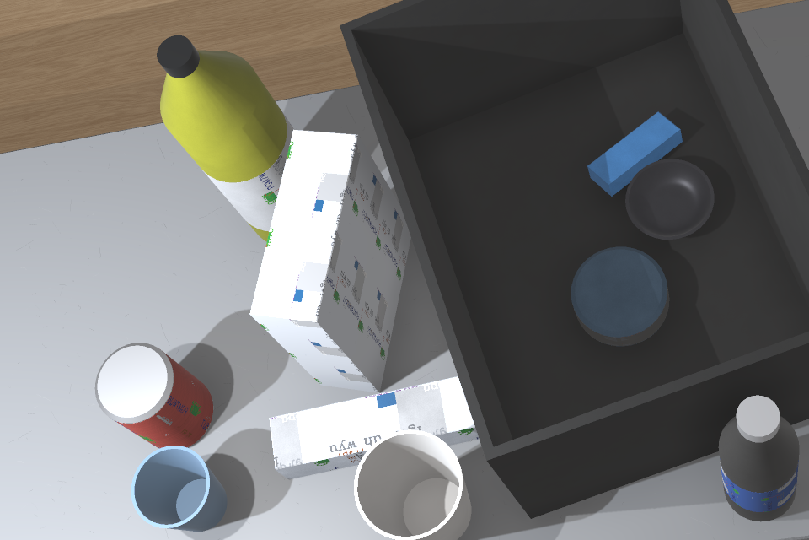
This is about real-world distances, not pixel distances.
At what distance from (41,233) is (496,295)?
482mm

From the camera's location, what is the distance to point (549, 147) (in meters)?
1.390

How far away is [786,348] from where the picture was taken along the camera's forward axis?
3.444 feet

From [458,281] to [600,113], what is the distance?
21.2cm

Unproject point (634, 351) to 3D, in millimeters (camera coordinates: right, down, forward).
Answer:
(206, 73, 1300)

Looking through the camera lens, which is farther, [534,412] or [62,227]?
[62,227]

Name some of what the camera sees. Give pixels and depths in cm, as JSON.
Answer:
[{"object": "bottle", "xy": [759, 461], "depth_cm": 107.5}]

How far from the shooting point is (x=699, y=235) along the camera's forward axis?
4.344 ft

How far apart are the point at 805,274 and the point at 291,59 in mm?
1487

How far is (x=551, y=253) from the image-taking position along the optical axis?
1.351 m

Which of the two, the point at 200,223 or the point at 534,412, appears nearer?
the point at 534,412

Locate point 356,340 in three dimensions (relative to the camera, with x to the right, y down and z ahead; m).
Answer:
(-0.042, 0.061, 1.259)

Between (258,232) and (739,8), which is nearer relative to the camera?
(258,232)

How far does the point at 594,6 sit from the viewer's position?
4.299 ft

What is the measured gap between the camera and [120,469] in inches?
54.21

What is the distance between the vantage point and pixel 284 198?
1202 millimetres

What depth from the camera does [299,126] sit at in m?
1.464

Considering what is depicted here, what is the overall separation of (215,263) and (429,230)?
27.6 cm
